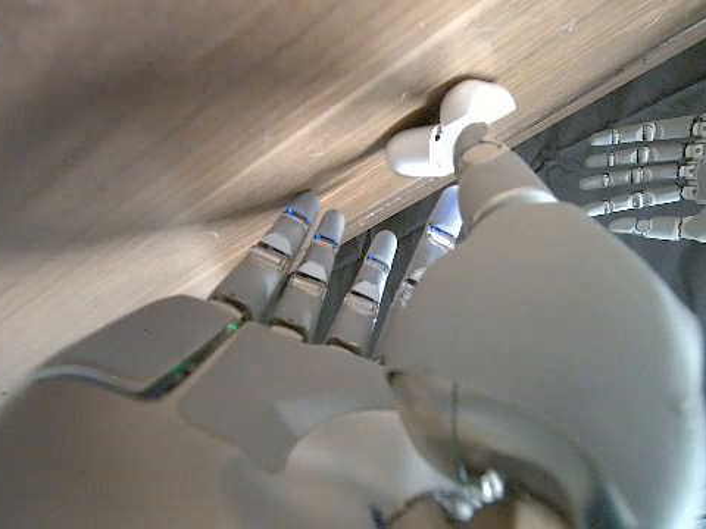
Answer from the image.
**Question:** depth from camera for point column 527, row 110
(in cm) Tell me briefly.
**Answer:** Approximately 30.8 centimeters.

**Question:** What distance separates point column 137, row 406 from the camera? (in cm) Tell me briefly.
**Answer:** About 5.5 centimeters.

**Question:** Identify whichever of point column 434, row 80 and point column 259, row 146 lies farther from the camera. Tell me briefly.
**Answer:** Looks like point column 434, row 80.

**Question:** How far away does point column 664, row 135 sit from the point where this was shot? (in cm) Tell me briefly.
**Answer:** Around 36.1 centimeters.

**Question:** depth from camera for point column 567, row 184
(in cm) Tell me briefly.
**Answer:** 65.8 centimeters, roughly.

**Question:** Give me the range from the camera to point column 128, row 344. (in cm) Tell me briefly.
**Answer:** 6.5 centimeters.

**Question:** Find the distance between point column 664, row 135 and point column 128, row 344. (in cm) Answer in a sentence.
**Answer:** My estimate is 51.3 centimeters.

